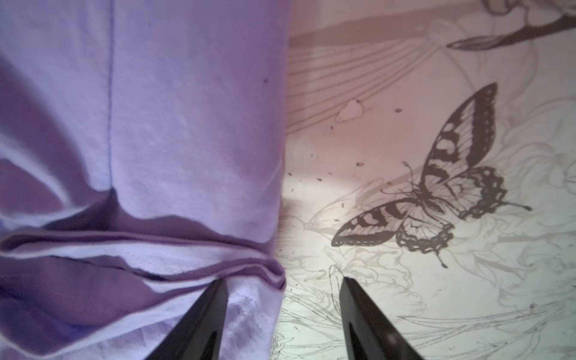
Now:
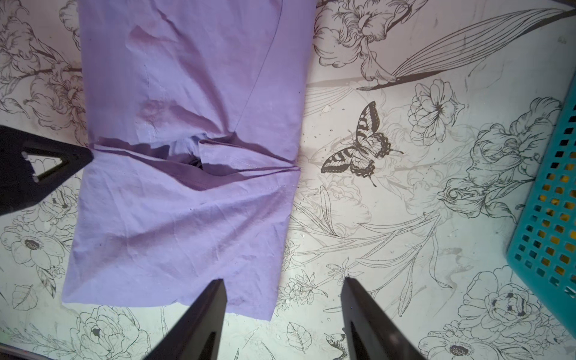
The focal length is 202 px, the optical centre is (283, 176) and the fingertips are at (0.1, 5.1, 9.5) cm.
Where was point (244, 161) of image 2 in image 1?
[151, 259]
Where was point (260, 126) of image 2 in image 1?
[168, 179]
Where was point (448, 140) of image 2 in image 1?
out of view
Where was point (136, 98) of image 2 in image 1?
out of view
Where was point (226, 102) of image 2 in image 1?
[61, 113]
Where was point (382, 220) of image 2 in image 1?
[445, 313]
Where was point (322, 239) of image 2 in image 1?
[332, 333]
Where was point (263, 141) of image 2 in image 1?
[187, 209]
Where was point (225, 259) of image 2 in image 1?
out of view
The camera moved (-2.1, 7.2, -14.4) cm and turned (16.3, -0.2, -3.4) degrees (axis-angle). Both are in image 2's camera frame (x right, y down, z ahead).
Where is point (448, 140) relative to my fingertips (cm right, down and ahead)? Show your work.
Match in image 1: out of view, so can't triangulate
Depth ≈ 22.3 cm
Right of the camera ≈ 18.3 cm
Down from the camera ≈ -3.7 cm
From the fingertips = (right, down, depth) - fingertips = (18.3, -3.7, 22.3) - (0.1, 5.1, 9.5) = (18.2, -8.8, 12.8) cm
If I closed now, would that point be between the fingertips? no
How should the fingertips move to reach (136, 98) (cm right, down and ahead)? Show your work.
Match in image 1: out of view, so can't triangulate
Depth ≈ 23.4 cm
Right of the camera ≈ -17.1 cm
Down from the camera ≈ -8.4 cm
From the fingertips = (right, down, depth) - fingertips = (-17.1, -8.4, 23.4) - (0.1, 5.1, 9.5) = (-17.2, -13.5, 13.9) cm
If I closed now, would that point be between the fingertips? no
